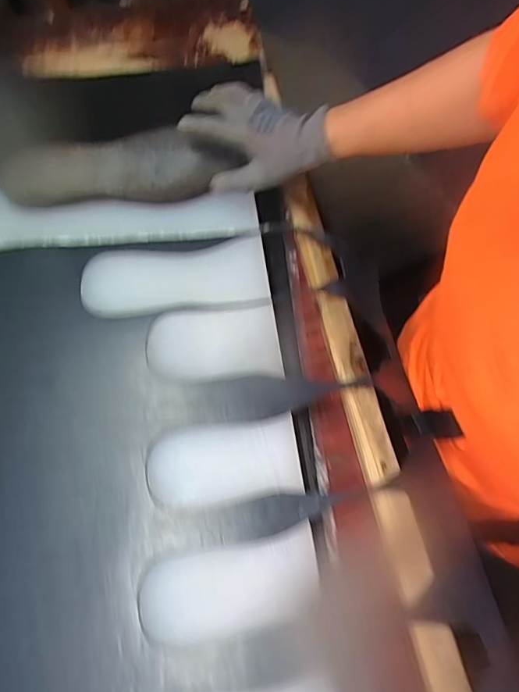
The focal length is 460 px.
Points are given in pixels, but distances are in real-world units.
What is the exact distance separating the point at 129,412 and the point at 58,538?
0.418 ft

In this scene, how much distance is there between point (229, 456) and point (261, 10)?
0.780 metres

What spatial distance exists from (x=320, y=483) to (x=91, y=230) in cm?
38.2

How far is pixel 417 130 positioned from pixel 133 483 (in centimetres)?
43.8

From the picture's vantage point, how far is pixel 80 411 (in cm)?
44.8

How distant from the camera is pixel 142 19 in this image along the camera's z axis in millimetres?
789

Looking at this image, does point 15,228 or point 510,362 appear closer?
point 510,362

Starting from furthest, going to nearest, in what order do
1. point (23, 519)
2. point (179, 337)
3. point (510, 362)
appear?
point (179, 337) > point (23, 519) > point (510, 362)

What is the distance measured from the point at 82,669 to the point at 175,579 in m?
0.101

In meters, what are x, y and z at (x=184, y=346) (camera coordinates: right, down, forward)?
(-0.079, 0.002, 0.484)

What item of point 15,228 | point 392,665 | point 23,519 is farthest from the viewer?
point 15,228

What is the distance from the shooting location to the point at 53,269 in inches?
20.37

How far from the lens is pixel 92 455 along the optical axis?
0.430 meters

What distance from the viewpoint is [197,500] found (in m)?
0.416

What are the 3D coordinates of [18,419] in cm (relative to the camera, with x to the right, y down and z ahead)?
(-23.4, 7.2, 44.5)

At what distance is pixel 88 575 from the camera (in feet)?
1.282

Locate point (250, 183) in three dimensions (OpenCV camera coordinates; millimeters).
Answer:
(-10, -181, 526)

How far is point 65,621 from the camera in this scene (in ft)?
1.243

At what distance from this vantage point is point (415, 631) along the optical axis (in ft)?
1.244

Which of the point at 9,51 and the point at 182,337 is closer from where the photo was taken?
the point at 182,337

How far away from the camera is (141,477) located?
16.70 inches

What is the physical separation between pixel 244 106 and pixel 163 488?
16.19 inches

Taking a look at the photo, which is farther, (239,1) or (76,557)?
(239,1)
